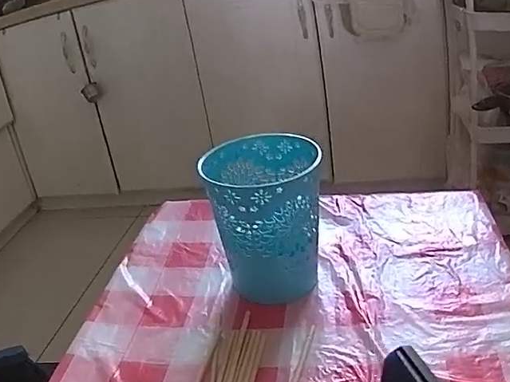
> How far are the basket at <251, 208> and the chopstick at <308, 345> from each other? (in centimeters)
15.1 cm
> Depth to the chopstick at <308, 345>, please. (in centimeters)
47.3 cm
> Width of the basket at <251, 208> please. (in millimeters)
107 mm
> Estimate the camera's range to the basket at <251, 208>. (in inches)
18.7 in
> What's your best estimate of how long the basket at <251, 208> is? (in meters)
0.195 m
